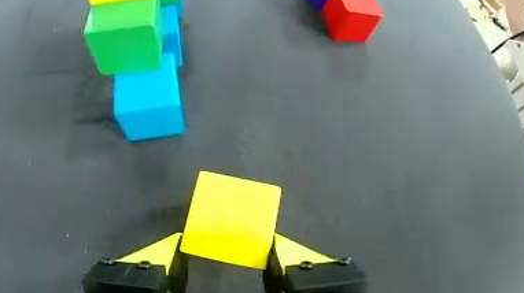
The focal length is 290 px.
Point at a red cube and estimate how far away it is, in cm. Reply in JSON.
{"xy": [353, 13], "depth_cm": 16.4}
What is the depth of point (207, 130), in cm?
15.3
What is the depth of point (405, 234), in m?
0.133
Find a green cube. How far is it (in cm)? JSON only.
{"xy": [124, 29], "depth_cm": 10.5}
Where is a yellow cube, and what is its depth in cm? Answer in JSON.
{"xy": [233, 211], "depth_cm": 10.1}
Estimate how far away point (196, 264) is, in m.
0.124
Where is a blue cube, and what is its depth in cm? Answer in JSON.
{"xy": [148, 111], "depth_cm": 12.6}
